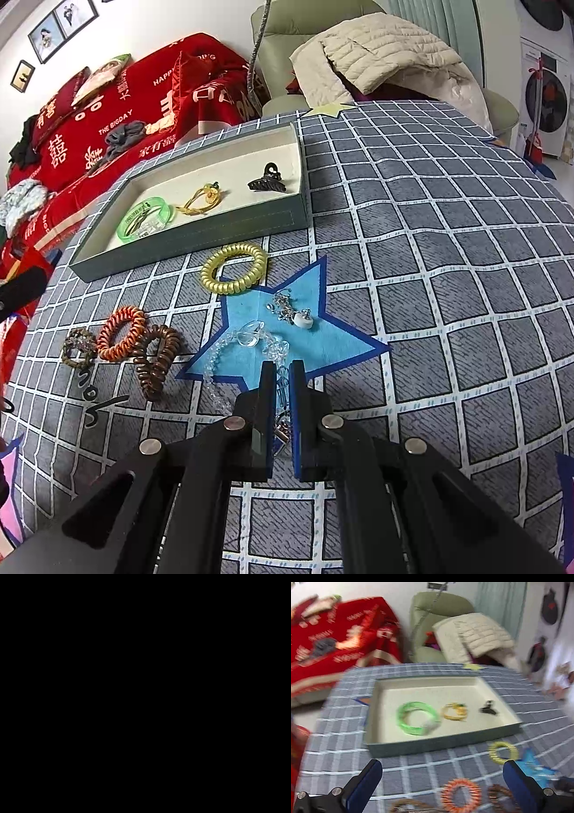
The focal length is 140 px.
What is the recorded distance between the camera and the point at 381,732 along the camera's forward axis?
11.63 inches

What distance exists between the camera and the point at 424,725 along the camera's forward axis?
317 mm

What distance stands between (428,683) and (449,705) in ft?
0.356

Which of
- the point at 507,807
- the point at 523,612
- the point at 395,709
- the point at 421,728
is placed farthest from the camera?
the point at 523,612

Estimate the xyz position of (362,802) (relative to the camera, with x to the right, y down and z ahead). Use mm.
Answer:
(-43, 58, 61)

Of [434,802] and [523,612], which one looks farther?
[523,612]

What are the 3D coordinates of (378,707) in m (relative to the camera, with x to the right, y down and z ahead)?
(-0.146, 0.025, 0.373)

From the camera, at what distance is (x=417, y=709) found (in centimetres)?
37.1

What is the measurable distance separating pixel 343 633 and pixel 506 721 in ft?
4.301

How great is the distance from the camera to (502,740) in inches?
11.77

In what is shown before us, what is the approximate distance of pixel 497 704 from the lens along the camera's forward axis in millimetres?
376

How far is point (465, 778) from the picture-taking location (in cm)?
21.4

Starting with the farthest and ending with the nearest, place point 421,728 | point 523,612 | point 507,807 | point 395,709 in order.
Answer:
point 523,612 → point 395,709 → point 421,728 → point 507,807

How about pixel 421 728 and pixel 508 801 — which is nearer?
pixel 508 801

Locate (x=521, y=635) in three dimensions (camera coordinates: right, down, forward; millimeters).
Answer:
(928, -704, 1240)

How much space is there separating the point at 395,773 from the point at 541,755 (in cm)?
33.4

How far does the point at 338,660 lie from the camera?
82.2 centimetres

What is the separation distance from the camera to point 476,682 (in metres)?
0.479

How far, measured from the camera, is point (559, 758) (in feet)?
0.807

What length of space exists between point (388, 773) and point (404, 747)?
5.4cm

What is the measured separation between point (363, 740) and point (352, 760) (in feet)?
0.181

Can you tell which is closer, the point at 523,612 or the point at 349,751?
the point at 349,751

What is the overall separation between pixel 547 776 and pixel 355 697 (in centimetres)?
53.9
